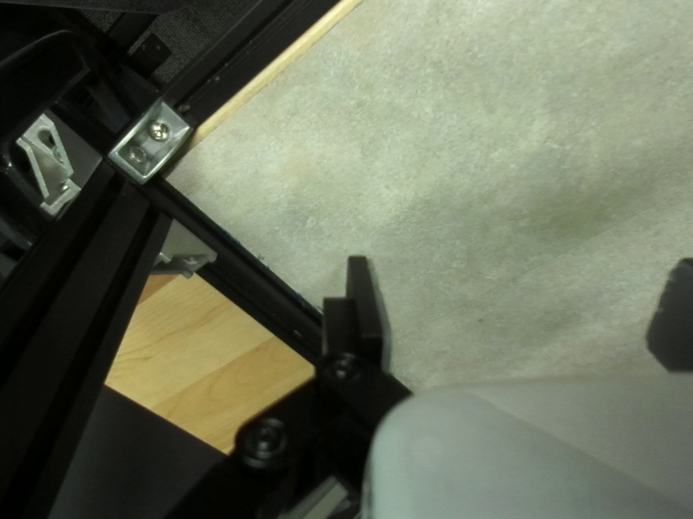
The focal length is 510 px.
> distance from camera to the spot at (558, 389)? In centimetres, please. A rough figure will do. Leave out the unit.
8
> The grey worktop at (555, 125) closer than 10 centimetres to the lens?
no
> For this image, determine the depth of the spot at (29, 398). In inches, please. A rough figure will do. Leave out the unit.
5
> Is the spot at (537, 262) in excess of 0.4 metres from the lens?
no
